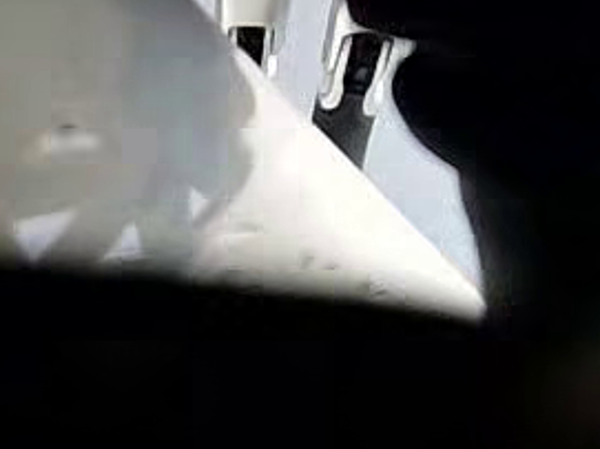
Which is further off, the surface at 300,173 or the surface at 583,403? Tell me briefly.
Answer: The farther one is the surface at 300,173.
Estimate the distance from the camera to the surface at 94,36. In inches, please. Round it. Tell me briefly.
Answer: It's roughly 2 in from the lens.
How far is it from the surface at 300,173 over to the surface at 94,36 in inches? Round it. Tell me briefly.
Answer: They're about 1 in apart.
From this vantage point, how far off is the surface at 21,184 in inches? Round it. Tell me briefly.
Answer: Roughly 2 in.
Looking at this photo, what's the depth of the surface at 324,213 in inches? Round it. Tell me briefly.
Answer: About 3 in from the camera.
